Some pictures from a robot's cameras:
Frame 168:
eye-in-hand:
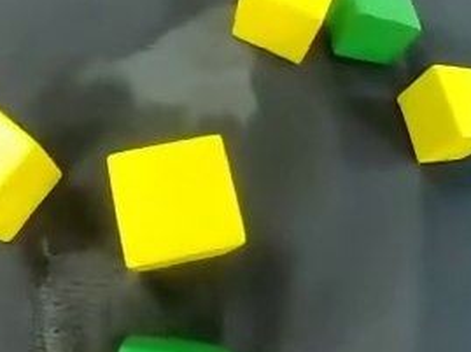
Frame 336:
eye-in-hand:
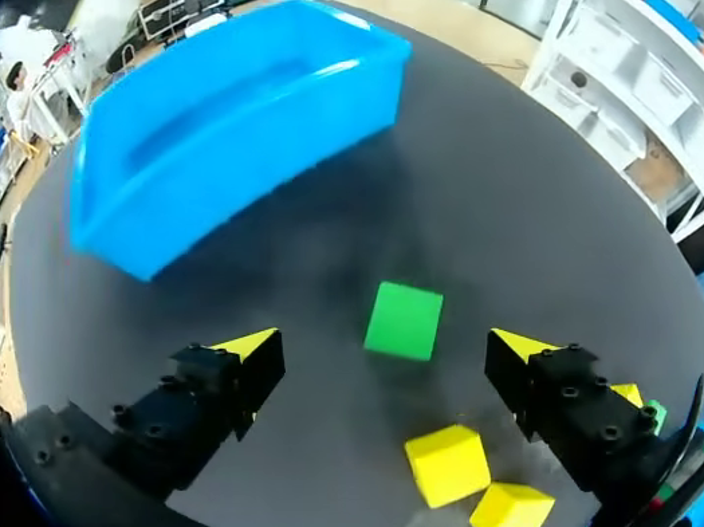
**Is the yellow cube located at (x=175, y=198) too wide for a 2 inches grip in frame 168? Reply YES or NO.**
NO

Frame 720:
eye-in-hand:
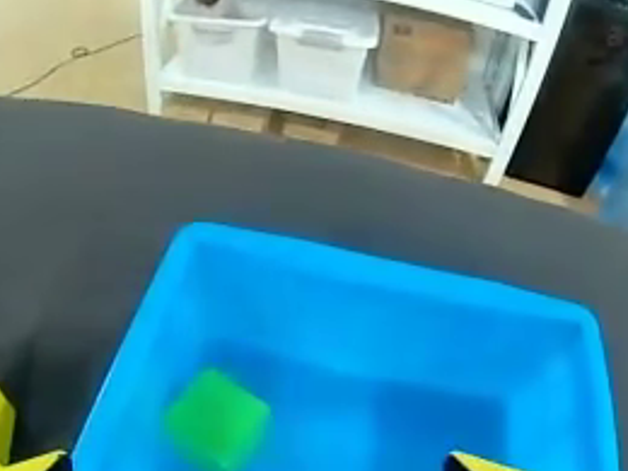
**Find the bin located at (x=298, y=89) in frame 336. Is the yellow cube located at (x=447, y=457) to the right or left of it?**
Right

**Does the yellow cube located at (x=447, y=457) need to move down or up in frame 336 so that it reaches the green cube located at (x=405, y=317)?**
Up

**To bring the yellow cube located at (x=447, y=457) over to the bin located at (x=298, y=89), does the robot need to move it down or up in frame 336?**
Up

